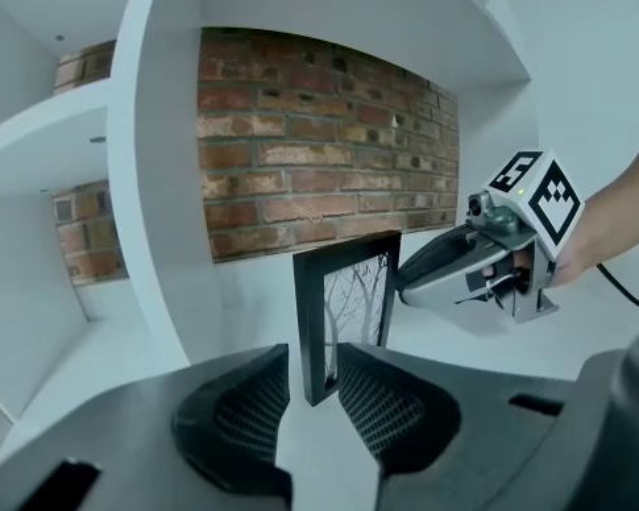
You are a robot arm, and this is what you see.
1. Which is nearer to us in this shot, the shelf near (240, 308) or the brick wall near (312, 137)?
The shelf
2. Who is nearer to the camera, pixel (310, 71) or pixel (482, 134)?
Pixel (310, 71)
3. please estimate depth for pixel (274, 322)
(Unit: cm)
31.4 cm
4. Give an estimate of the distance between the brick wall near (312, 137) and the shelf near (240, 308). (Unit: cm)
39.7 cm
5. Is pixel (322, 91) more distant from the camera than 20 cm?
Yes
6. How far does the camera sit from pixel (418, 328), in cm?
27.7 cm
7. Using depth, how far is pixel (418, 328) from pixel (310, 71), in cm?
56.9 cm
